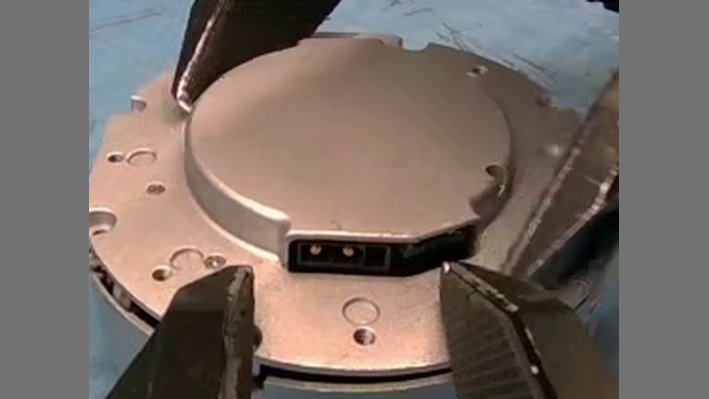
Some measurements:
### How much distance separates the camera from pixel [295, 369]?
Approximately 3.8 inches.

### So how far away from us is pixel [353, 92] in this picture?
I'd estimate 5.2 inches.

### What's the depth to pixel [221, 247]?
Roughly 4.4 inches from the viewpoint.

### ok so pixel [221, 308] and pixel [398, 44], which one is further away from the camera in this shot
That's pixel [398, 44].

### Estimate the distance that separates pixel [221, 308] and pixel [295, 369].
Best guess: 0.7 inches.

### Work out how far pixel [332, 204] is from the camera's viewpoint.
Somewhere near 4.3 inches.

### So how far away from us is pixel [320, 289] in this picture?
Somewhere near 4.1 inches.

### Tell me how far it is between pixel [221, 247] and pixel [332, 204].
Roughly 0.7 inches.

